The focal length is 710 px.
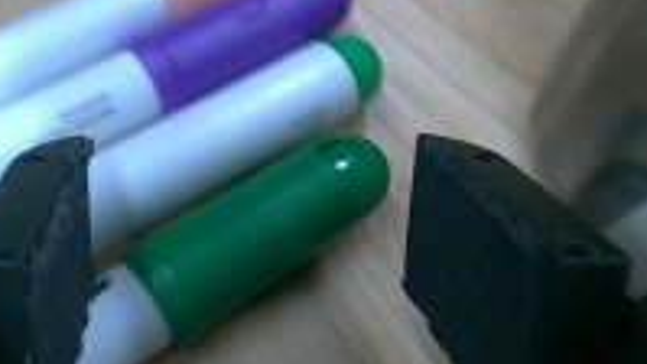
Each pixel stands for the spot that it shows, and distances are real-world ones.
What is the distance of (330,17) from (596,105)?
0.048m

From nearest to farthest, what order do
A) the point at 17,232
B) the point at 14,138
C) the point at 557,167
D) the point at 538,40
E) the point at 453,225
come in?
the point at 17,232 → the point at 453,225 → the point at 14,138 → the point at 557,167 → the point at 538,40

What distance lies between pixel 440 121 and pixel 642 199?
1.50 inches

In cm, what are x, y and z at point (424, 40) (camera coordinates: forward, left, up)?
(15.6, -2.1, 3.0)

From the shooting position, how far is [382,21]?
15.6cm

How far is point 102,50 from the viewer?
12.3 cm

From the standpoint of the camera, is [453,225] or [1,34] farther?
[1,34]

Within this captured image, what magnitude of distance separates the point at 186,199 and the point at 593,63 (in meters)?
0.067

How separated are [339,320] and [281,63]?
46mm

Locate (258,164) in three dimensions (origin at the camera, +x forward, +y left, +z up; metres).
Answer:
(0.122, 0.012, 0.003)

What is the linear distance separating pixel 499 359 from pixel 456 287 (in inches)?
0.43

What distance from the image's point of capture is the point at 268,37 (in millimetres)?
129

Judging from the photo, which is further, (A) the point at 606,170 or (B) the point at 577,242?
(A) the point at 606,170

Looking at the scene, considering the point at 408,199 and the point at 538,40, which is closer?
the point at 408,199

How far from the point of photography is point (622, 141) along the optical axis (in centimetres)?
12.1

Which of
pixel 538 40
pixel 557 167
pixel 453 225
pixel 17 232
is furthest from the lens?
pixel 538 40

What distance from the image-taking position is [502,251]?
78mm

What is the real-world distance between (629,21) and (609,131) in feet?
0.069

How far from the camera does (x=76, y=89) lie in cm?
11.5

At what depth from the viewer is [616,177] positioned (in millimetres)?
126

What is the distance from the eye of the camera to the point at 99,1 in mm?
125

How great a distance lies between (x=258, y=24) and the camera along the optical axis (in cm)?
12.9

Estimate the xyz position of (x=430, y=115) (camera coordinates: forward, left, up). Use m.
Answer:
(0.146, -0.021, 0.013)
